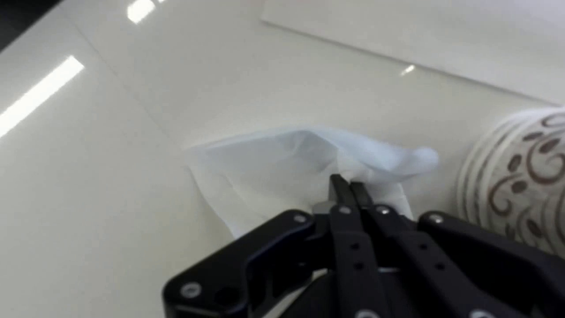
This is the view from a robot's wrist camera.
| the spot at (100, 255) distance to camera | 17.4cm |
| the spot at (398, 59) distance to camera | 17.1cm |
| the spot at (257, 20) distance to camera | 16.8cm |
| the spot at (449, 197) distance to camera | 17.7cm |
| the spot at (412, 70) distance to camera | 17.1cm |
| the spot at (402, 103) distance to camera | 17.3cm |
